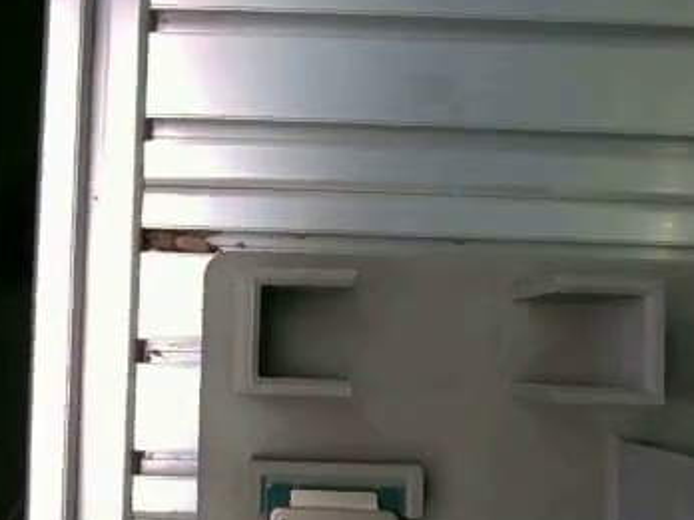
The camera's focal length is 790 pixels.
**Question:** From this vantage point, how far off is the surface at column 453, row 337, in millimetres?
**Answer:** 281 mm

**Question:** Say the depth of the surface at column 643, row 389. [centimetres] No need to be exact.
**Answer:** 25 cm

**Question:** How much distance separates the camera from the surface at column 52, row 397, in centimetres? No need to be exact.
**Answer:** 27 cm

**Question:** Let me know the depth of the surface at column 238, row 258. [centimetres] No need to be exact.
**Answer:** 27 cm

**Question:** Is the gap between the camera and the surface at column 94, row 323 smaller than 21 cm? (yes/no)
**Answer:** no

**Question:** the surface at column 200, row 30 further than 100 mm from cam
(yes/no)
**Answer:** yes

